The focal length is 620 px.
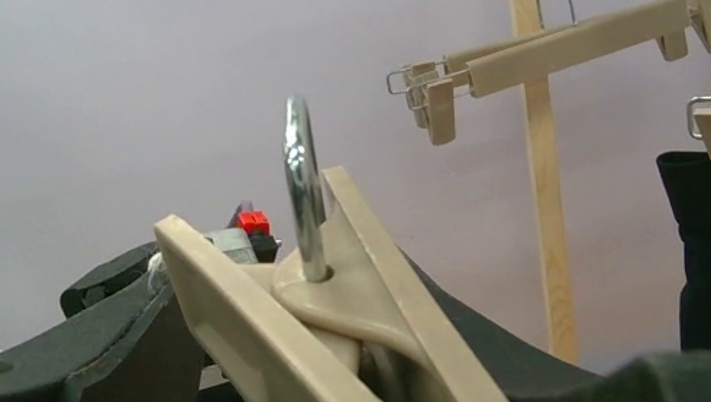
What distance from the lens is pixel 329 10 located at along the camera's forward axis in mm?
677

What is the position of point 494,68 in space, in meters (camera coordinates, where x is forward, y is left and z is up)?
(0.477, -0.105, 0.101)

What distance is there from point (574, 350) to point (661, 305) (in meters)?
0.258

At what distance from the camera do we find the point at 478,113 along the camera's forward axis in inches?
28.92

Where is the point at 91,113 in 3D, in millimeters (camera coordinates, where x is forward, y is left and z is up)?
(678, 296, 98)

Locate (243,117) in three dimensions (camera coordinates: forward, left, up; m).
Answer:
(0.700, 0.127, 0.095)

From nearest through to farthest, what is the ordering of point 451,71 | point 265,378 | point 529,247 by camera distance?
point 265,378
point 451,71
point 529,247

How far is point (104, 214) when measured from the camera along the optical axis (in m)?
0.712

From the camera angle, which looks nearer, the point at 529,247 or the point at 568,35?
the point at 568,35

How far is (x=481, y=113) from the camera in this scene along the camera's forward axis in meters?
0.735

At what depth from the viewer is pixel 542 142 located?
592 millimetres

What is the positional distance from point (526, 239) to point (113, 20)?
0.551 metres

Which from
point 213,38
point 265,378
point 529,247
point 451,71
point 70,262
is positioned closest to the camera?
point 265,378

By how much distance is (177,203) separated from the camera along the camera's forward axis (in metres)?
0.719

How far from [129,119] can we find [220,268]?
64.7 centimetres

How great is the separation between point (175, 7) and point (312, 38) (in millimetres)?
152

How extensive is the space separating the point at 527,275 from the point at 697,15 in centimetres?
40.0

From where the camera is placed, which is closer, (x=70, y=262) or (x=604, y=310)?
(x=70, y=262)

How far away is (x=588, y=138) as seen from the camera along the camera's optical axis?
0.766 m

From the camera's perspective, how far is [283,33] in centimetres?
67.8

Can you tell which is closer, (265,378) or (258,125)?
(265,378)

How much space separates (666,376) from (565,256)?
0.625m

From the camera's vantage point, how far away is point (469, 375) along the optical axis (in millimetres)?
71
